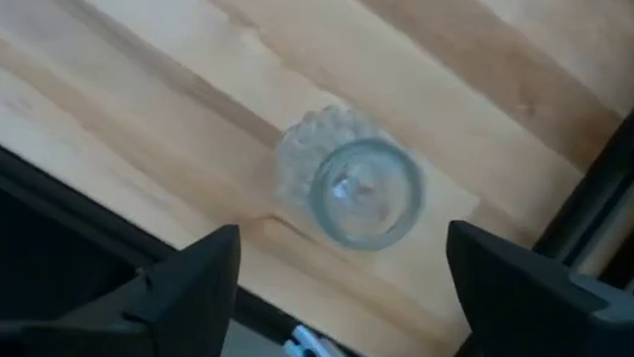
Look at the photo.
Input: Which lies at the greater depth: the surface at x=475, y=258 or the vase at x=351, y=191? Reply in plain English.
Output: Farther: the vase at x=351, y=191
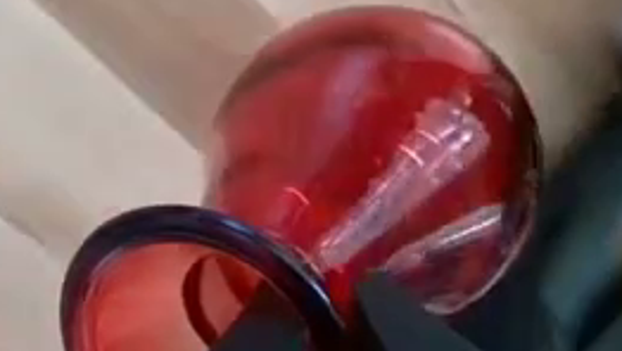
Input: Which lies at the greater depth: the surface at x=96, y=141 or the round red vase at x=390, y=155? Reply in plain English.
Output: Farther: the surface at x=96, y=141
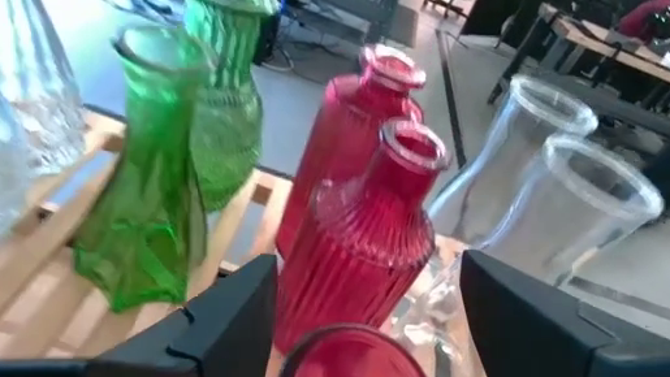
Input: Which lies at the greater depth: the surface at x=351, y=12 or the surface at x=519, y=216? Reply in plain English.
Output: Farther: the surface at x=351, y=12
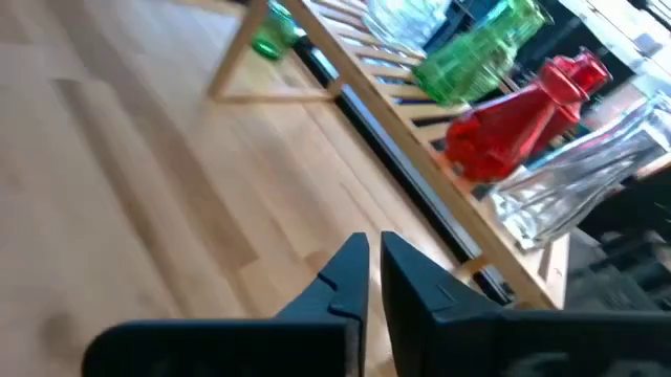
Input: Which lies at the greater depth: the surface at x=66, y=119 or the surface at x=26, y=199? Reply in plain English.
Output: Farther: the surface at x=66, y=119
